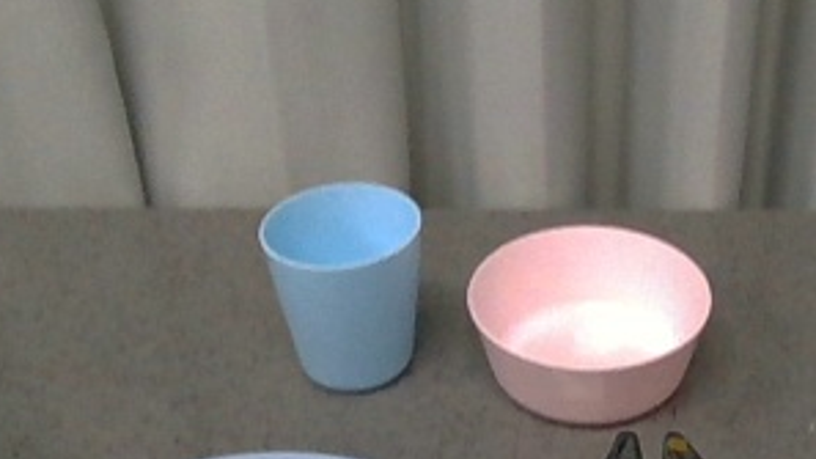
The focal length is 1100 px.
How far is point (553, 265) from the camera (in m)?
0.593
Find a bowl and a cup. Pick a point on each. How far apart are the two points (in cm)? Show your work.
Bowl: pixel (589, 311), depth ~ 59.3 cm
Cup: pixel (344, 240), depth ~ 56.7 cm
Difference in the image plane ~ 13.4 cm
Depth difference = 59.3 - 56.7 = 2.6 cm
Total distance = sqrt(difference in the image plane**2 + depth difference**2) = sqrt(13.4**2 + 2.6**2) = 13.6 cm
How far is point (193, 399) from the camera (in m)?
0.544
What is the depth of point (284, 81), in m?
0.655
